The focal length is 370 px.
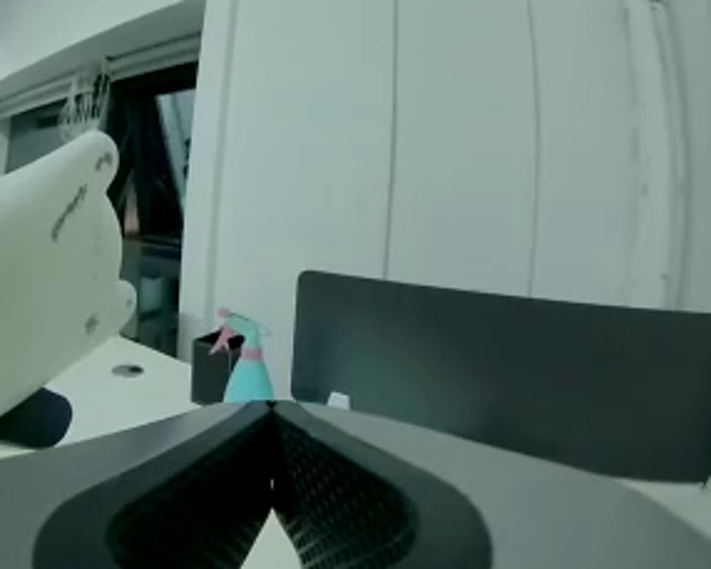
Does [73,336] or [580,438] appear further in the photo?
[580,438]

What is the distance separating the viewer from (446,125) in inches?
29.30

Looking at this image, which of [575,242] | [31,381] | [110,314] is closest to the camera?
[31,381]

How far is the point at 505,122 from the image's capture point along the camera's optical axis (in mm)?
711

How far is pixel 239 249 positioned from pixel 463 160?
57.2 cm

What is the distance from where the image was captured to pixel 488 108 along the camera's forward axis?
2.347ft

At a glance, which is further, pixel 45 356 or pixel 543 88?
pixel 543 88

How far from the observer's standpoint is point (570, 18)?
633mm

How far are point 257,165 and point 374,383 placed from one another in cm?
59.6

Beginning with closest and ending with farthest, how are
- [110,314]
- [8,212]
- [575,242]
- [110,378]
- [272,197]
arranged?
[8,212]
[110,314]
[110,378]
[575,242]
[272,197]

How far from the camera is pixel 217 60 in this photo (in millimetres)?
845

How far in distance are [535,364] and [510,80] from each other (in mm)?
553

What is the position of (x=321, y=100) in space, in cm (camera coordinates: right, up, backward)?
(-6.8, 42.9, -80.7)

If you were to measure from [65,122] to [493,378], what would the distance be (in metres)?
1.955

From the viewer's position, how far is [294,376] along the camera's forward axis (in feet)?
2.099

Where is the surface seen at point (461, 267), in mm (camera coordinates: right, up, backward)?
(216, 32, -779)

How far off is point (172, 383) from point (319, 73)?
76.3 centimetres

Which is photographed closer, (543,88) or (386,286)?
(386,286)

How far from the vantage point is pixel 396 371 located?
0.572 meters

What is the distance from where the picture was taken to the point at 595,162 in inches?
26.48

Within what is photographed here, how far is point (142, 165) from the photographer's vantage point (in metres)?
1.463

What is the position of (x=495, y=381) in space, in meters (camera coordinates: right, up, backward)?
(0.192, -0.134, -0.522)

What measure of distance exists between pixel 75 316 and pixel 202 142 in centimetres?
92.3
